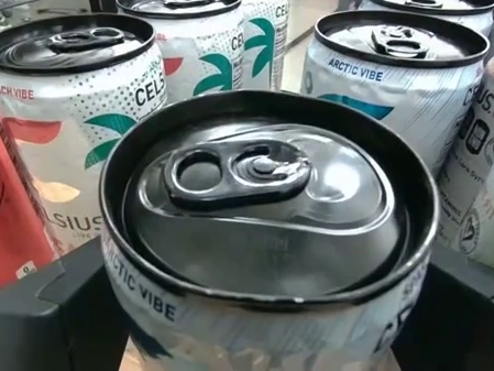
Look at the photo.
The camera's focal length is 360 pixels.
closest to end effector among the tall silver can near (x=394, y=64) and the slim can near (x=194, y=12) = tall silver can
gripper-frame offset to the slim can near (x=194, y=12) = left: 2.2 cm, up: 6.4 cm, forward: 5.4 cm
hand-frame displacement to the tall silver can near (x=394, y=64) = right: 3.8 cm, up: 4.9 cm, forward: 1.0 cm
